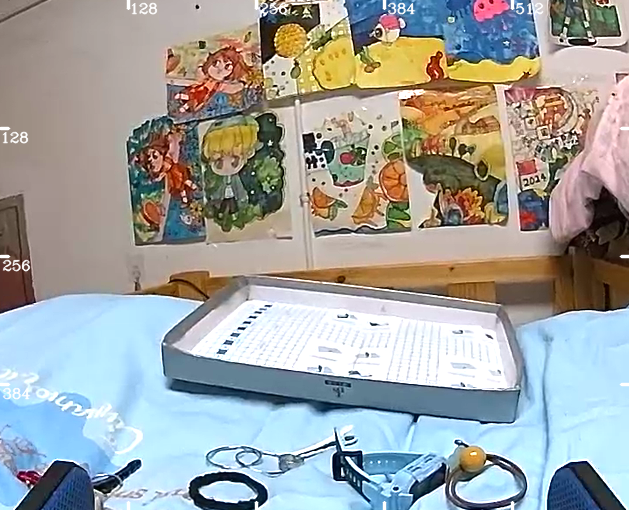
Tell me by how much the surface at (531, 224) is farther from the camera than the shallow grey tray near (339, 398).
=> about 83 centimetres
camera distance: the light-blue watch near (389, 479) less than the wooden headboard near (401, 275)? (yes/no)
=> yes
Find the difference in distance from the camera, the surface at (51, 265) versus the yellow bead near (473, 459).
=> about 135 centimetres
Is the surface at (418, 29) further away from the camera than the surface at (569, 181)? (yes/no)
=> yes
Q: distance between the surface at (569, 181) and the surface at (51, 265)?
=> about 158 centimetres
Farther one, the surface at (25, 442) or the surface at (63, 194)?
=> the surface at (63, 194)
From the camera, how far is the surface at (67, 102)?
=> about 162 centimetres
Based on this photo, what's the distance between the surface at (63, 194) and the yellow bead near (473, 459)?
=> about 165 centimetres
